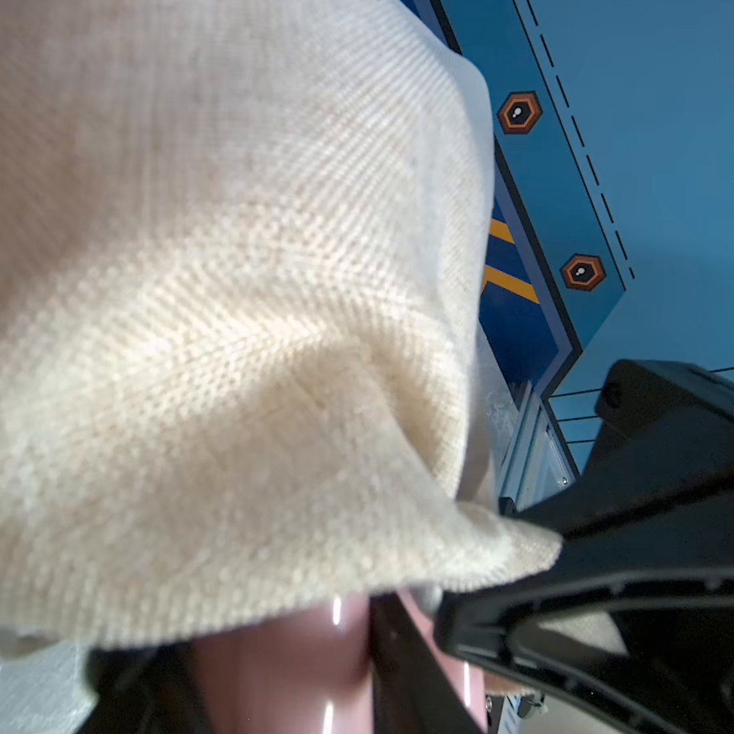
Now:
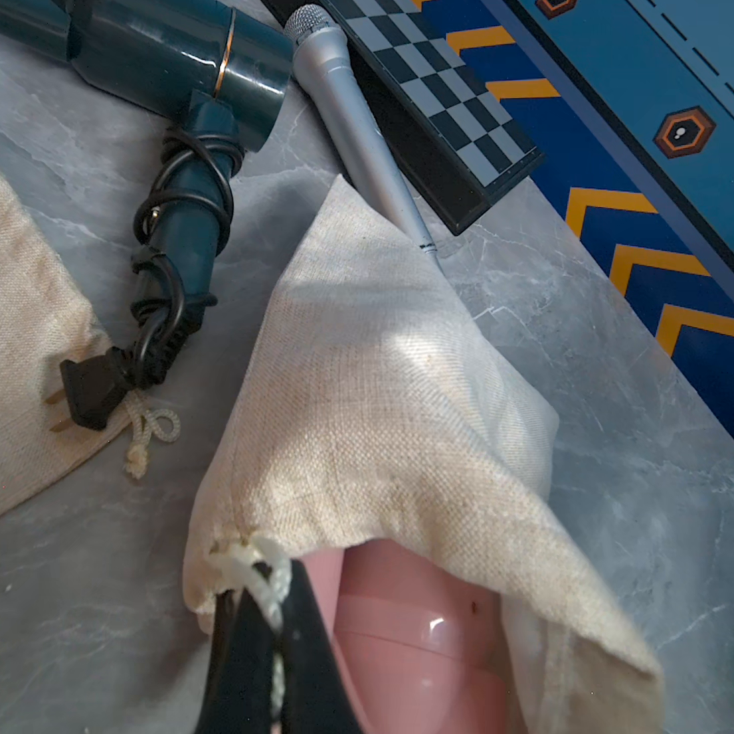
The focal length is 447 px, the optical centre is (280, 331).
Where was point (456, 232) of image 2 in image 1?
hidden
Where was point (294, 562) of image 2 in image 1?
moved
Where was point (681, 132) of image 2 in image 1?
[517, 112]
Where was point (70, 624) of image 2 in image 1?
out of view
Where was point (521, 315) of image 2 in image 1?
hidden
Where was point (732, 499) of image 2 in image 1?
[492, 421]
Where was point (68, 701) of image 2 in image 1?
out of view
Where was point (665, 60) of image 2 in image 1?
[518, 40]
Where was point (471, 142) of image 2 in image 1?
hidden
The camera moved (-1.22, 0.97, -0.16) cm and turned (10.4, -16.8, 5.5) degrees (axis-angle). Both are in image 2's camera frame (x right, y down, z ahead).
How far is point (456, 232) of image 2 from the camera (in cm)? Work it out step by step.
Same point in image 1: hidden, so can't triangulate
Estimated depth ≈ 38.2 cm
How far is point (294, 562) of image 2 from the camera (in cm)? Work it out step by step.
Same point in image 1: it moved, so can't triangulate
Estimated depth ≈ 9.1 cm
